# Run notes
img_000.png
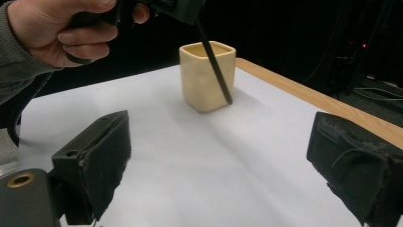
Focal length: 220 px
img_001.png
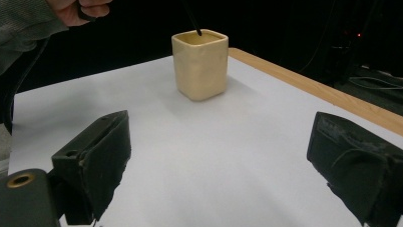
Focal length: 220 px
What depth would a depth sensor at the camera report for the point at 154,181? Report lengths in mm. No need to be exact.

270

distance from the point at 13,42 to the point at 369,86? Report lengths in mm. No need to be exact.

2082

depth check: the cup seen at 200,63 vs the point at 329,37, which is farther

point at 329,37

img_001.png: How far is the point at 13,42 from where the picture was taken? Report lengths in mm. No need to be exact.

277

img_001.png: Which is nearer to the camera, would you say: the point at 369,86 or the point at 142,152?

point at 142,152

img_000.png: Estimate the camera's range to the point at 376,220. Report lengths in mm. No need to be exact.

62

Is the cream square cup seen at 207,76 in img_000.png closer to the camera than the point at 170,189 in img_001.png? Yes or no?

No

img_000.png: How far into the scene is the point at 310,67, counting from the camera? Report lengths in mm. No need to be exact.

1492

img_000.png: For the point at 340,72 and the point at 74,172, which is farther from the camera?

point at 340,72

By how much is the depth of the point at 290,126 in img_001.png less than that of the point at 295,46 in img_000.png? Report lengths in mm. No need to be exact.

1151

